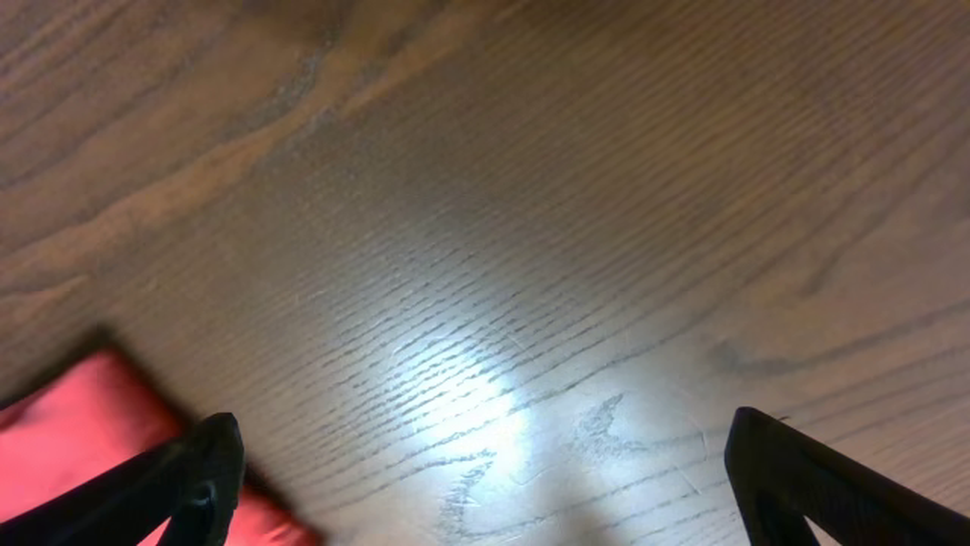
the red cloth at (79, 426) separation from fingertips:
25cm
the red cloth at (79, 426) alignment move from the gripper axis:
left by 20cm, then down by 10cm
